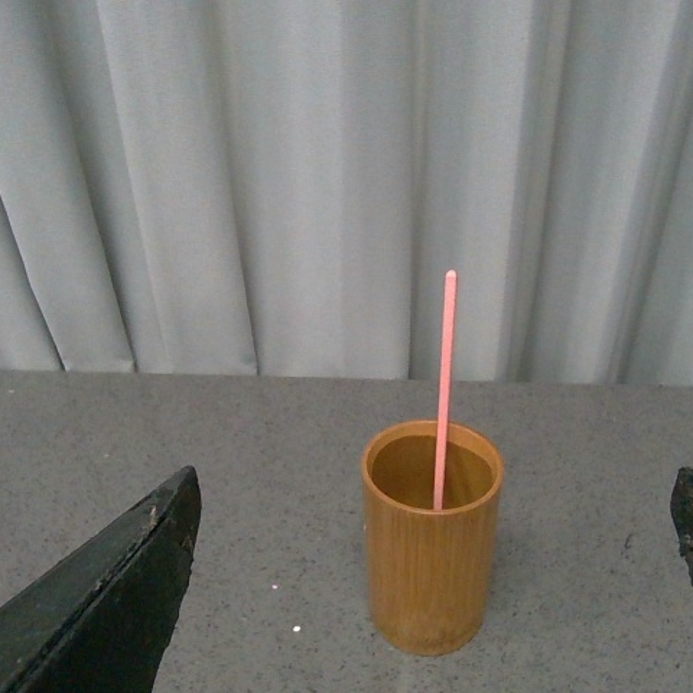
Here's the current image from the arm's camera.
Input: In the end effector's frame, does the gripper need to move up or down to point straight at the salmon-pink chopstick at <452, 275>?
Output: Down
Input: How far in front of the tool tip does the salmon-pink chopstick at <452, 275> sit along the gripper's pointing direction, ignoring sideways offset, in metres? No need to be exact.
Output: 0.26 m
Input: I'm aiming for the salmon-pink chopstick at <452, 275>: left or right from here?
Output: Right
